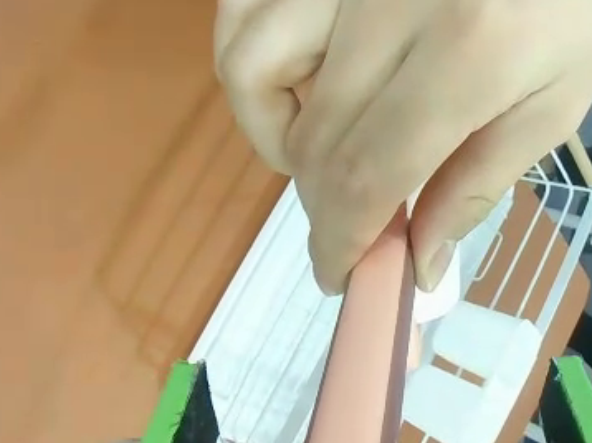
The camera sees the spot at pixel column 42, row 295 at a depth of 410 millimetres.
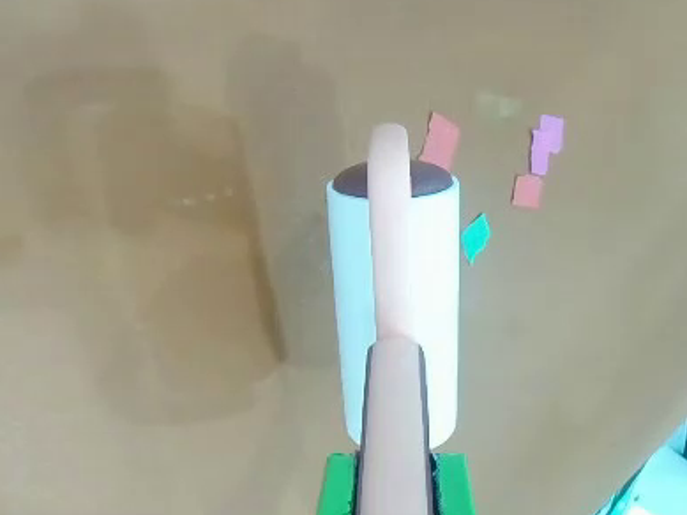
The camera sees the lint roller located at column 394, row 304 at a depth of 165 millimetres.
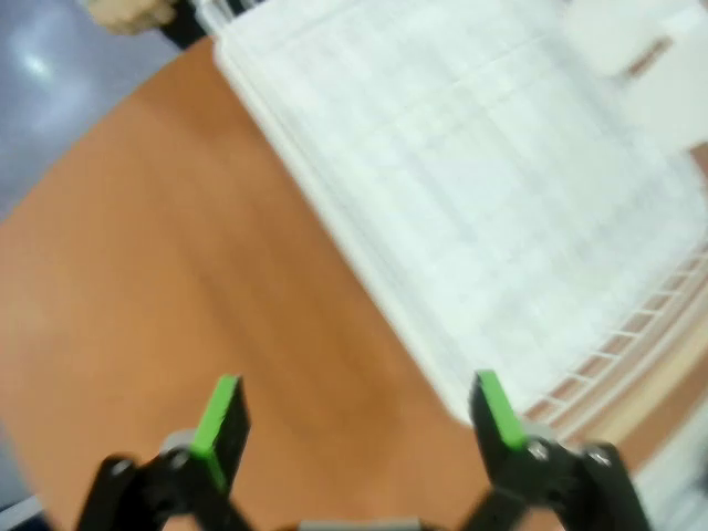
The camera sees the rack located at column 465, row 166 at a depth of 317 millimetres.
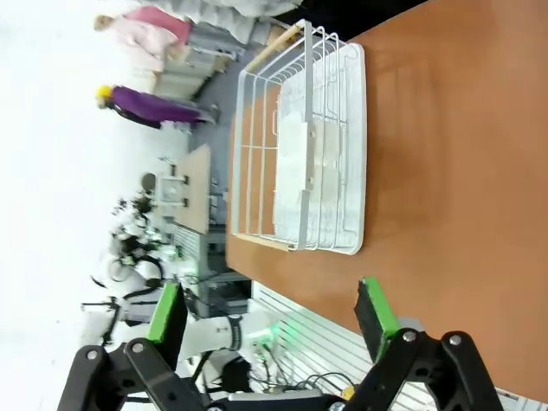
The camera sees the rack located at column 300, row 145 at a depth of 502 millimetres.
